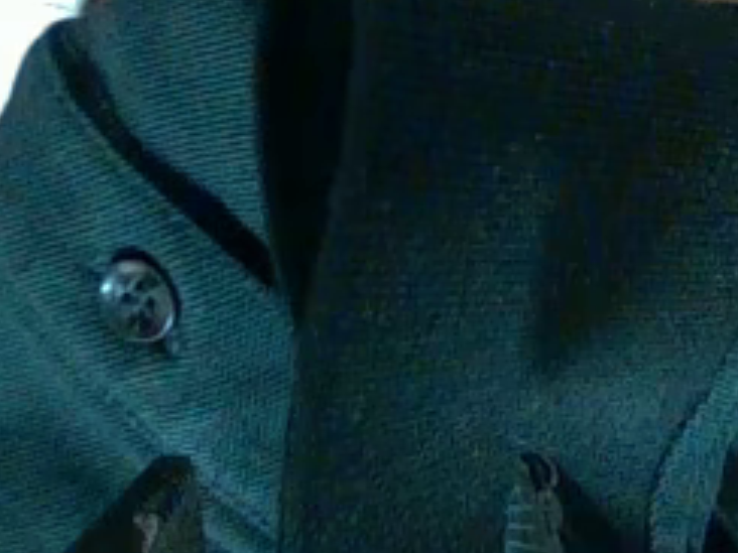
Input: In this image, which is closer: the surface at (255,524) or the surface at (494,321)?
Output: Between the surface at (255,524) and the surface at (494,321), the one more in the foreground is the surface at (494,321).
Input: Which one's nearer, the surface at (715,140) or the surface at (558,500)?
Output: Out of the surface at (715,140) and the surface at (558,500), closest to the camera is the surface at (558,500).
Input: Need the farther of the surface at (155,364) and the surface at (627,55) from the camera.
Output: Checking the surface at (155,364) against the surface at (627,55), the farther from the camera turns out to be the surface at (155,364).
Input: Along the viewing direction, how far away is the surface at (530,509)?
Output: The surface at (530,509) lies at roughly 8.9 centimetres from the camera.
